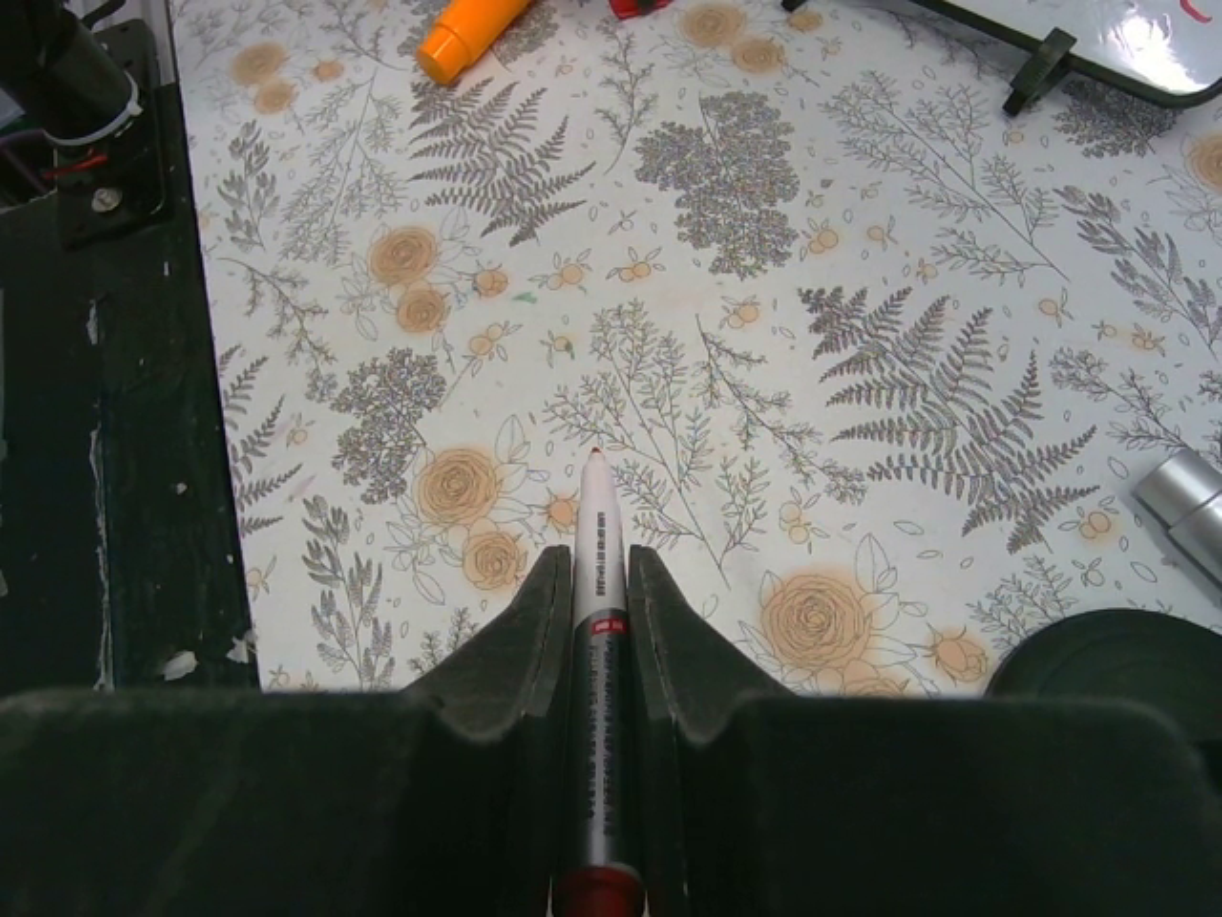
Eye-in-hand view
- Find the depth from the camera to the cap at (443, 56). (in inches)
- about 17.6 inches
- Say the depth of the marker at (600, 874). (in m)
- about 0.079 metres
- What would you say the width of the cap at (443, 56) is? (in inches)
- about 1.1 inches
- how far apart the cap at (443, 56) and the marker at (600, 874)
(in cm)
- about 47.9 centimetres
